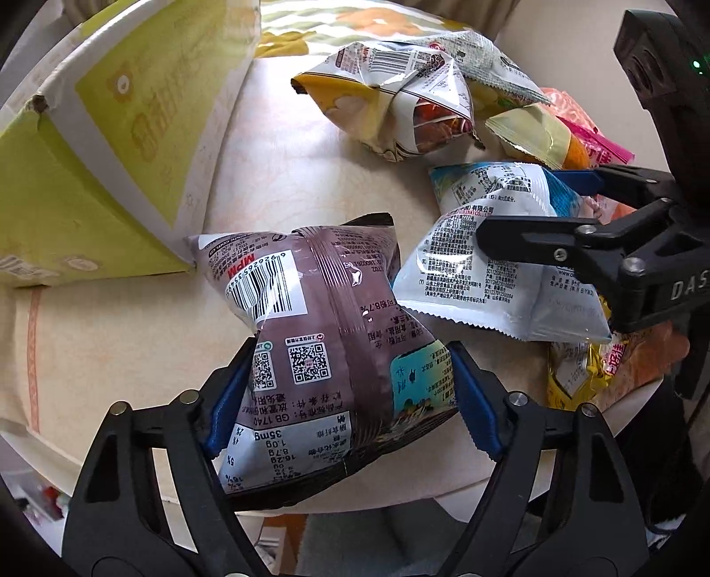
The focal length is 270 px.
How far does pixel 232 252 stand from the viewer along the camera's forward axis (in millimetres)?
110

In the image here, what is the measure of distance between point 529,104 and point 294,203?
0.610 feet

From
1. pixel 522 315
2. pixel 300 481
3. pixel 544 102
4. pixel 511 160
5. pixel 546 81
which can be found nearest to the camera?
pixel 300 481

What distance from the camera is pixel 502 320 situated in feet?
0.349

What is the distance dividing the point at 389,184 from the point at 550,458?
219 millimetres

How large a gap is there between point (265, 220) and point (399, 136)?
3.55 inches

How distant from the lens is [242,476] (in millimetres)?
69

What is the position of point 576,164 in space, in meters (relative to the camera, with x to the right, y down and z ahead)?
(0.164, -0.081, 0.139)

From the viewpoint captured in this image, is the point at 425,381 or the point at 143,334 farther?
the point at 143,334

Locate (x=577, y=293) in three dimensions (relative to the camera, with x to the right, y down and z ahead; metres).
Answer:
(0.102, 0.009, 0.093)

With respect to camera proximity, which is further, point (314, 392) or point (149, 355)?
point (149, 355)

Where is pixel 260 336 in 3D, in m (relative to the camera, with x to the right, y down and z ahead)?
(-0.032, 0.022, 0.090)

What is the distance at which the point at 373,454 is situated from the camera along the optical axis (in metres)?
0.097

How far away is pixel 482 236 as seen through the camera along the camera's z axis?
10.3 centimetres

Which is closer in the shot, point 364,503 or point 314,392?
point 314,392

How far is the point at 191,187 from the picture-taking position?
0.412 feet

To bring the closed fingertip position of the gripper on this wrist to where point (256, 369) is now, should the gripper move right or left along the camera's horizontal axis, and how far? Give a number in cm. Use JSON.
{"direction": "left", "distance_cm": 3.2}

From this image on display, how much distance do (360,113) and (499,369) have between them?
16.8cm

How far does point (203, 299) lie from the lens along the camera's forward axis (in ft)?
0.433

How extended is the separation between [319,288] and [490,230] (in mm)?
71

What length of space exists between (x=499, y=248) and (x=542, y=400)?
0.121 metres

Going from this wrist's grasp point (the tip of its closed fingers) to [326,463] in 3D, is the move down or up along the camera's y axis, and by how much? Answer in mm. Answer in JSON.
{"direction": "down", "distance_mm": 35}

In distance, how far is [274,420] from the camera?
0.077 metres

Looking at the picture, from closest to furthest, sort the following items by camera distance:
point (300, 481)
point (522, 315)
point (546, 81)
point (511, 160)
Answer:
point (300, 481) < point (522, 315) < point (511, 160) < point (546, 81)

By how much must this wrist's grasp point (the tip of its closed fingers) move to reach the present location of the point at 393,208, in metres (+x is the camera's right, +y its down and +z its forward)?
(0.025, -0.075, 0.033)

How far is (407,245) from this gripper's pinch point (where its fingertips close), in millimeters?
66

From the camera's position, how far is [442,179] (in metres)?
0.153
